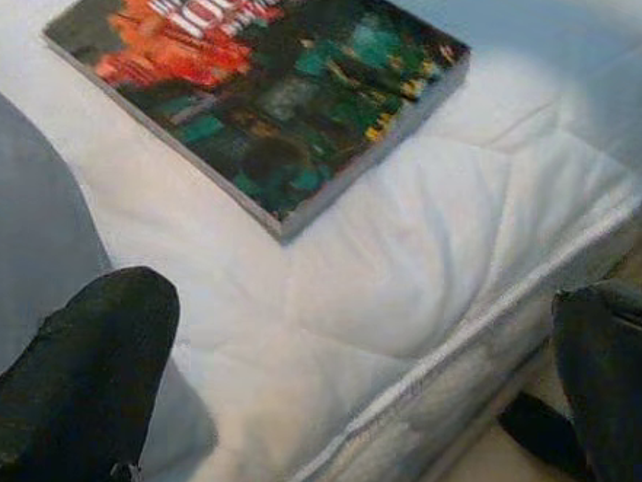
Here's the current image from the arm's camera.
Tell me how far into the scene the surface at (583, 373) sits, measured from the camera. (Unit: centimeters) 9.1cm
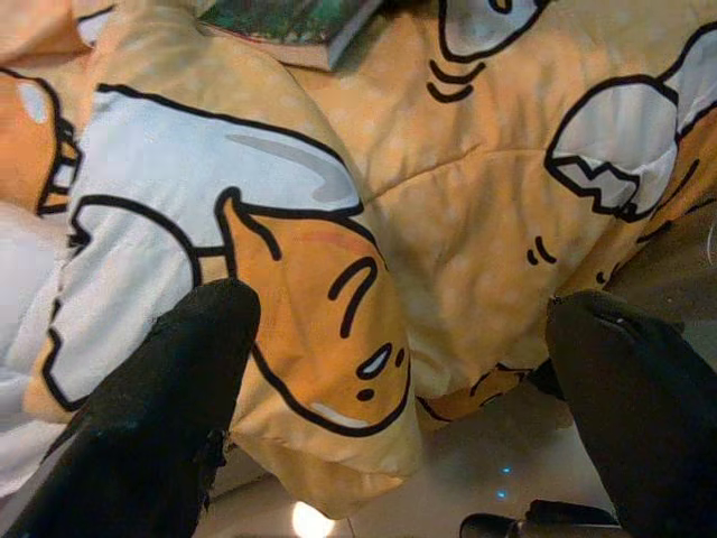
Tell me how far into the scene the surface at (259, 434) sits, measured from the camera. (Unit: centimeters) 27.4cm
